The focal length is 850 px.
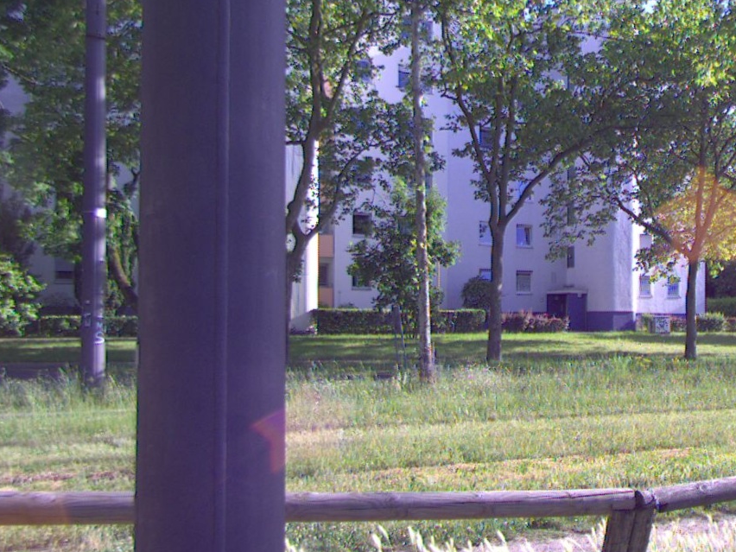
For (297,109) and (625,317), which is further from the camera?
(625,317)

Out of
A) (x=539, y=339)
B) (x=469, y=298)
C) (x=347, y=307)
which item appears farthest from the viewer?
(x=469, y=298)

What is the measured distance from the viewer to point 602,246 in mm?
49870

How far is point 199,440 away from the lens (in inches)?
354

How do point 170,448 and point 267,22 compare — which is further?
point 170,448

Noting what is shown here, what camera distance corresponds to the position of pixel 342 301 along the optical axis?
42.3 meters

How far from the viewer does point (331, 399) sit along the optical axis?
1217 cm

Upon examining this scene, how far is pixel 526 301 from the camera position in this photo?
52.3 m

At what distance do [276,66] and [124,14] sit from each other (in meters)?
0.33

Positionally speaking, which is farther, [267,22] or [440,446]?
[440,446]

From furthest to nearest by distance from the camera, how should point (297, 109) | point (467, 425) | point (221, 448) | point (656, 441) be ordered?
1. point (297, 109)
2. point (467, 425)
3. point (656, 441)
4. point (221, 448)

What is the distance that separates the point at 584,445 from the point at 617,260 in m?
43.5

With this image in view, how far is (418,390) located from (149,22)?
1066cm

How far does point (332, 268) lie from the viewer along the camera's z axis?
4746cm

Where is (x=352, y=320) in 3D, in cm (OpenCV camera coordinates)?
(-61, 214, 4241)

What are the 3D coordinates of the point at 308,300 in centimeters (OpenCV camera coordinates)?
(-267, 117, 4257)

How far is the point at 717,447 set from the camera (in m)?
7.89

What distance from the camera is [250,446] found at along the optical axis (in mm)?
8274

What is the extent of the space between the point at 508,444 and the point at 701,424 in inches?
109

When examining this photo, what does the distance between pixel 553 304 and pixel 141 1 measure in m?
52.6

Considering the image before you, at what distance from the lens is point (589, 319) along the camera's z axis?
5045 cm

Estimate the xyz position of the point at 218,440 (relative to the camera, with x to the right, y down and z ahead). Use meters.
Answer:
(-1.33, 1.48, 8.31)

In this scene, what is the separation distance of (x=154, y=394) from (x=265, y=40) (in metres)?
12.0
